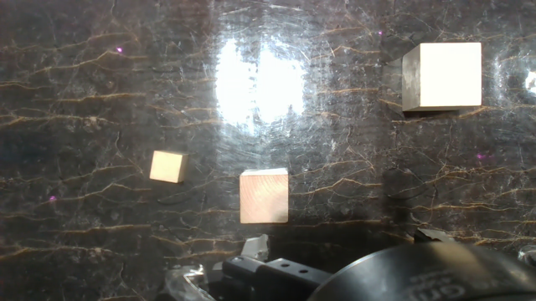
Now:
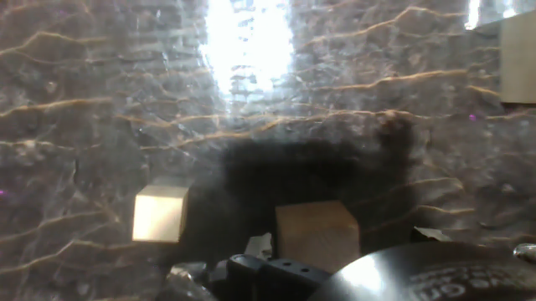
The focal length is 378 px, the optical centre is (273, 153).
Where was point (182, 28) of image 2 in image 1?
[193, 53]
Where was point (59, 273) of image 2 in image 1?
[101, 204]
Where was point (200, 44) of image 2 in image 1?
[203, 63]
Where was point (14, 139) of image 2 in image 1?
[84, 115]
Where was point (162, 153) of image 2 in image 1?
[174, 130]
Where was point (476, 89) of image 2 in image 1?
[384, 102]
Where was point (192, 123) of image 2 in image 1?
[194, 112]
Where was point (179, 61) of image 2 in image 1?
[189, 73]
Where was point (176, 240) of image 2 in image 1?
[176, 181]
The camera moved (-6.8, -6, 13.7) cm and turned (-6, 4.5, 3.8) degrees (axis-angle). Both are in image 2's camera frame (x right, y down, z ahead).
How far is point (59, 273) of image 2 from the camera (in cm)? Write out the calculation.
In image 1: (101, 204)
Lens distortion: small
Corrected for the turn = (101, 204) rotated by (6, -4.5, -3.8) degrees = (68, 178)
Disparity in y = 178 - 273 = -95 px
Pixels from centre = 178 - 153 = 25 px
Depth = (focal length * move down - pixels from centre * move ahead) / disparity = (378 * (-6) - 25 * 13.7) / (-95) = (-2268 - 342.5) / (-95) = -2610.5 / (-95) = 27.5 cm
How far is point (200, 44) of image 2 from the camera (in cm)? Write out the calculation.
In image 1: (203, 63)
Lens distortion: small
Corrected for the turn = (203, 63) rotated by (6, -4.5, -3.8) degrees = (162, 24)
Disparity in x = 162 - 200 = -38 px
Pixels from centre = 162 - 273 = -111 px
Depth = (focal length * move right - pixels from centre * move ahead) / disparity = (378 * (-6.8) - (-111) * 13.7) / (-38) = (-2570.4 - (-1520.7)) / (-38) = -1049.7 / (-38) = 27.6 cm
